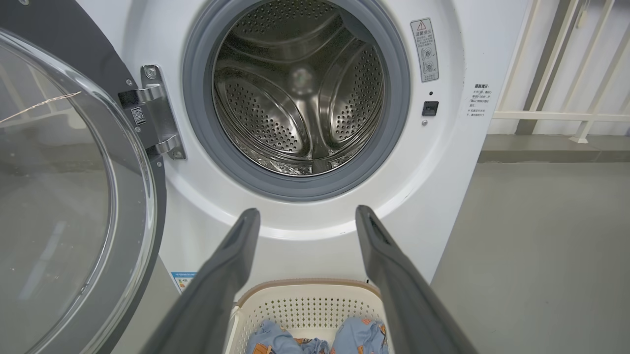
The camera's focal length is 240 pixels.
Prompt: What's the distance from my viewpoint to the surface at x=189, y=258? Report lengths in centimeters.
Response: That's 46.0 cm.

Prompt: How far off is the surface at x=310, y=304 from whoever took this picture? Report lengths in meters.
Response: The surface at x=310, y=304 sits about 0.482 m away.

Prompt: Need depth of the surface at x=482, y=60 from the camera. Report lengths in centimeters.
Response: Maybe 30.7 cm.

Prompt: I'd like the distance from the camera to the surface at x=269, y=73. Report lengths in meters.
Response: It's about 0.631 m away.

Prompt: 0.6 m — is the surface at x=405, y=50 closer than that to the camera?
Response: Yep.

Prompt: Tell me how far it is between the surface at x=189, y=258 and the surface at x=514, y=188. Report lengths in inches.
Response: Around 47.3 in, point to point.

